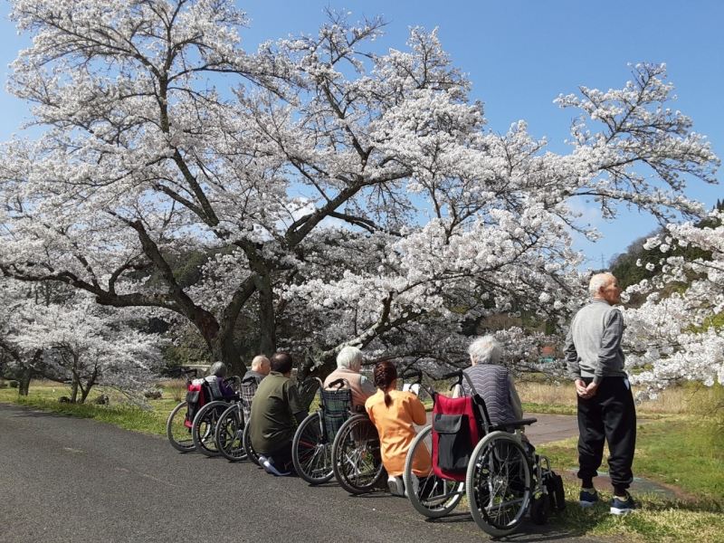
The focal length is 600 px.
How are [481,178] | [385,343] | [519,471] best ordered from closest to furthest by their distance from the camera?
1. [519,471]
2. [481,178]
3. [385,343]

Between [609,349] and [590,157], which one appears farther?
[590,157]

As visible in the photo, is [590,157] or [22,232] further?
[22,232]

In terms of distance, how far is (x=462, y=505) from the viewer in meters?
4.24

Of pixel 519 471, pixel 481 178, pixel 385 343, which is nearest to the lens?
pixel 519 471

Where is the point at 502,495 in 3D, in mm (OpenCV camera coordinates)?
(853, 1358, 3666)

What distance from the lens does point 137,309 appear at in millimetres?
16906

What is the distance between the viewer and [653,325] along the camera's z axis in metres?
6.36

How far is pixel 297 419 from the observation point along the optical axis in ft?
18.1

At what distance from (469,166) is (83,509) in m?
5.82

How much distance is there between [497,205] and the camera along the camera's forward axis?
8258mm

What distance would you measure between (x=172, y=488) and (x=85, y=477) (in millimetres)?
953

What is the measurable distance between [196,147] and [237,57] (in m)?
1.66

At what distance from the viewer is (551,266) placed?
6.80 meters

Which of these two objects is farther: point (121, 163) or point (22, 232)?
point (22, 232)

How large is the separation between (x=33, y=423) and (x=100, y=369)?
6.66 metres

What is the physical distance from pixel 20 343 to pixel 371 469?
13030mm

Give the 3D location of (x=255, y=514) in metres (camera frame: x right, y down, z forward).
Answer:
(-0.72, 1.64, 4.09)

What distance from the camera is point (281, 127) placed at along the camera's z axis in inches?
391

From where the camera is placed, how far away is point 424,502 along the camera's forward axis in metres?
3.97

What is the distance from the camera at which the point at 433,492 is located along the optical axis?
4.20 metres

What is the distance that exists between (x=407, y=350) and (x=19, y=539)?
7.37m

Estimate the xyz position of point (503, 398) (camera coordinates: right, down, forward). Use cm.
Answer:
(92, 82, 392)
